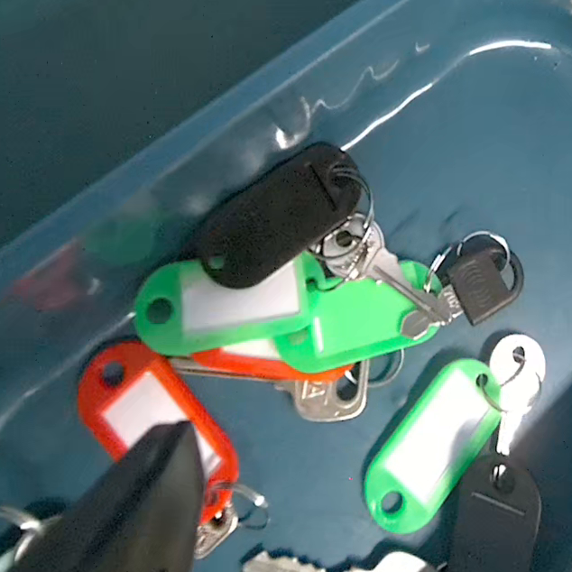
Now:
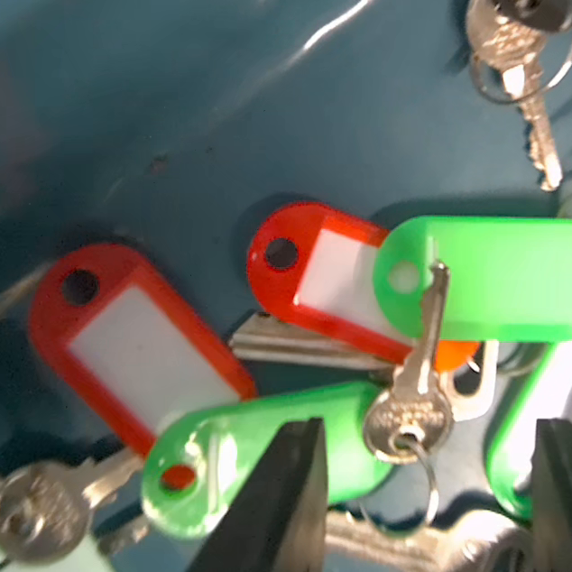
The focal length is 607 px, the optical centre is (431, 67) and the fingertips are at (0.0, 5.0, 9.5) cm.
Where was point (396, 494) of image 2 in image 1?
[333, 543]
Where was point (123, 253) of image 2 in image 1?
[143, 350]
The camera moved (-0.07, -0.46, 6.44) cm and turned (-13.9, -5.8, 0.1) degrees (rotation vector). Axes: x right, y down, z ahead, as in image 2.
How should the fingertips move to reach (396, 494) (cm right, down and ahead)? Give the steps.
Match in image 1: (333, 543)
Lens distortion: small
Without the rotation = (333, 543) rotated by (13.9, 5.8, -0.1) degrees = (405, 337)
Shift in y = 337 - 494 = -157 px
Pixels from centre = 337 - 67 = 270 px
Depth = (focal length · move down - pixels from centre · move ahead) / shift = (607 · (-0.46) - 270 · 6.44) / (-157) = (-279.22 - 1738.8) / (-157) = -2018.02 / (-157) = 12.9 cm
Right of the camera ≈ -0.7 cm
Down from the camera ≈ 8.5 cm
Offset = (right, down, depth) - fingertips = (-0.7, 8.5, 12.9) - (0.0, 5.0, 9.5) = (-0.7, 3.5, 3.4) cm
Between the fingers? no
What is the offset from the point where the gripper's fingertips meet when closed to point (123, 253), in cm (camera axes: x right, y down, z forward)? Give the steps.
Match in image 1: (143, 350)
Lens distortion: small
Without the rotation = (143, 350) rotated by (13.9, 5.8, -0.1) degrees = (234, 179)
Shift in x = 234 - 123 = 111 px
Pixels from centre = 234 - 431 = -197 px
Depth = (focal length · move right - pixels from centre · move ahead) / shift = (607 · (-0.07) - (-197) · 6.44) / 111 = (-42.49 - (-1268.68)) / 111 = 1226.19 / 111 = 11.0 cm
Right of the camera ≈ -5.5 cm
Down from the camera ≈ 3.2 cm
Offset = (right, down, depth) - fingertips = (-5.5, 3.2, 11.0) - (0.0, 5.0, 9.5) = (-5.5, -1.8, 1.5) cm
Between the fingers? no
